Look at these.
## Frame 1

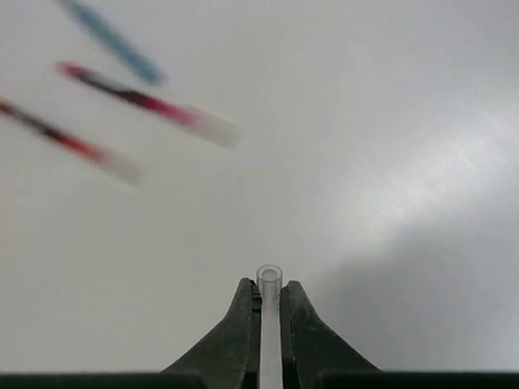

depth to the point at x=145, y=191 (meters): 0.317
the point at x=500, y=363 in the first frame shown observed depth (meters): 0.246
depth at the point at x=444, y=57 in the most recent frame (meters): 0.270
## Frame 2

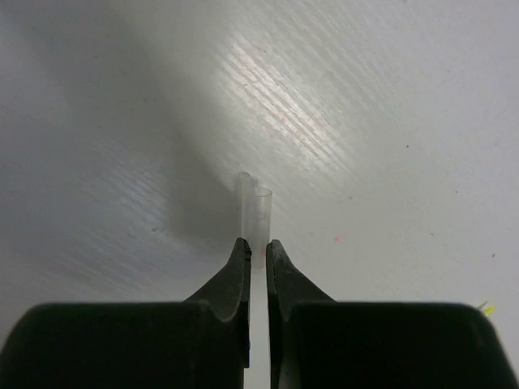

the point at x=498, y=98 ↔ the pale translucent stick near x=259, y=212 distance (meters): 0.130
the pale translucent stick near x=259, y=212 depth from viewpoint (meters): 0.151
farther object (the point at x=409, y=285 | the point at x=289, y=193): point at x=409, y=285
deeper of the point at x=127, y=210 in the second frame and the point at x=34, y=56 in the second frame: point at x=127, y=210 in the second frame
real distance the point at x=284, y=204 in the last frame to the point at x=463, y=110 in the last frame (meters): 0.099
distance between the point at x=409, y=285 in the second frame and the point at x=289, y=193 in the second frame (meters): 0.105
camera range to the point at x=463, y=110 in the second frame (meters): 0.154
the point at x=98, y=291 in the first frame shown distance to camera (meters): 0.320
